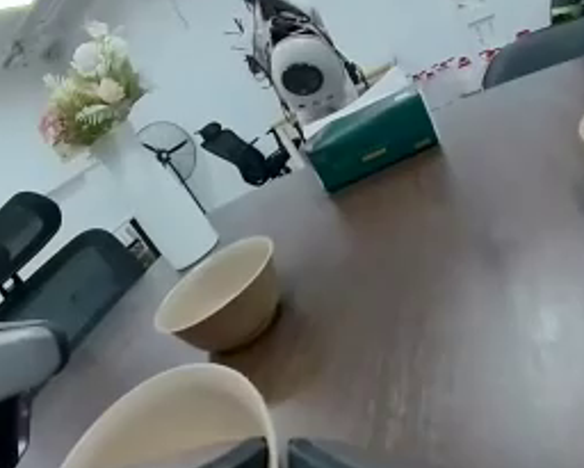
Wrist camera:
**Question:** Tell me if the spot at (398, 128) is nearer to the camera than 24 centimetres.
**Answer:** No.

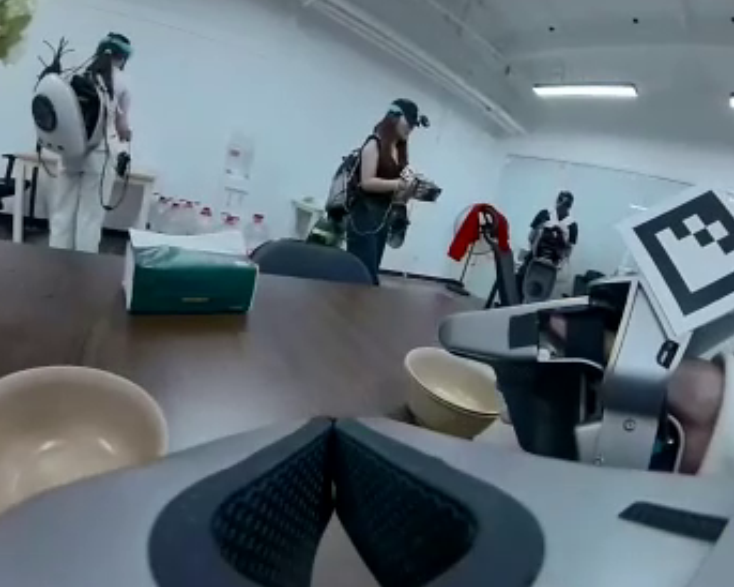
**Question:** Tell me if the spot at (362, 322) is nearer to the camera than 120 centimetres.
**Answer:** Yes.

